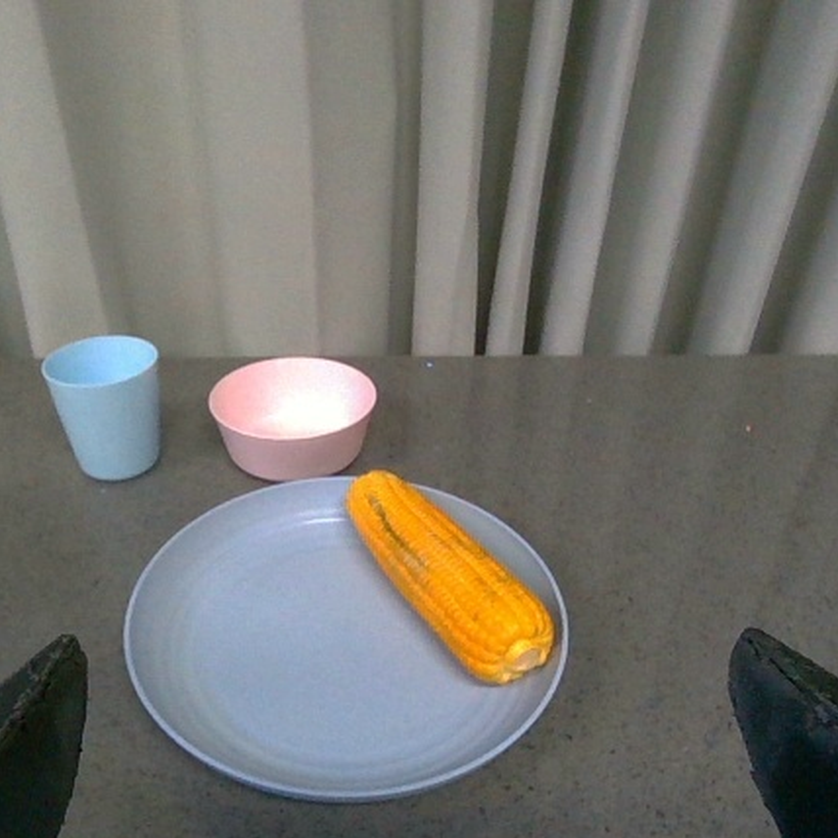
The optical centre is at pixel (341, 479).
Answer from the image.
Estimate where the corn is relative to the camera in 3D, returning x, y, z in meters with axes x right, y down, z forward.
(0.073, 0.070, 0.371)
